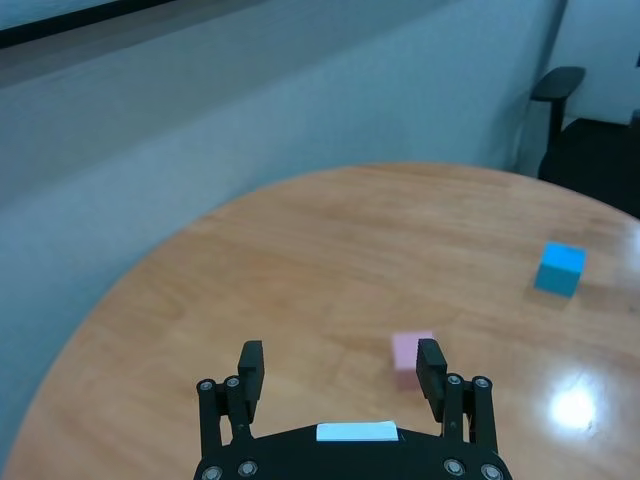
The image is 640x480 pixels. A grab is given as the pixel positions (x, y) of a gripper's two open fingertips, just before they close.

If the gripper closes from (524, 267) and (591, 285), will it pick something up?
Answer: Yes

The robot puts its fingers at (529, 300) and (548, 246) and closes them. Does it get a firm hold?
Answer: Yes

